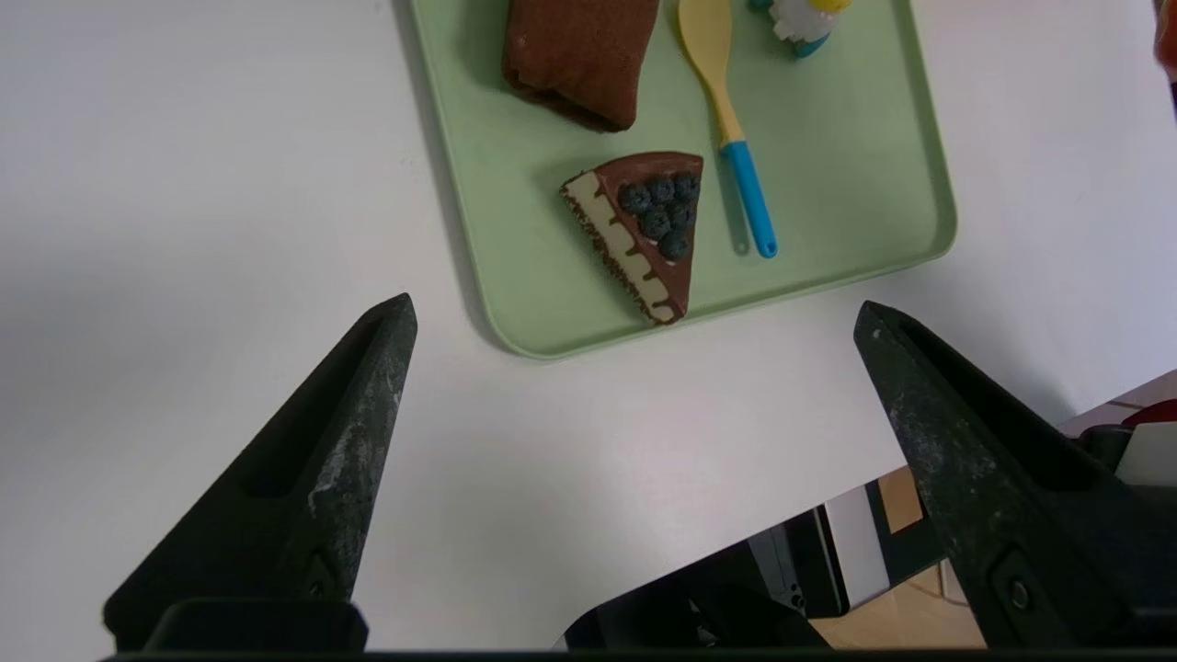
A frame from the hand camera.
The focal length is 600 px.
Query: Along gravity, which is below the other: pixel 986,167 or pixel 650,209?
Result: pixel 986,167
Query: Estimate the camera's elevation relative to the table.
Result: 312 millimeters
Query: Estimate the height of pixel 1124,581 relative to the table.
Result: 274 millimeters
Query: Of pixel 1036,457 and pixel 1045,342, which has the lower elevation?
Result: pixel 1045,342
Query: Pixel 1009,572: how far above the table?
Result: 259 millimeters
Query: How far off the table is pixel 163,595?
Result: 236 millimeters
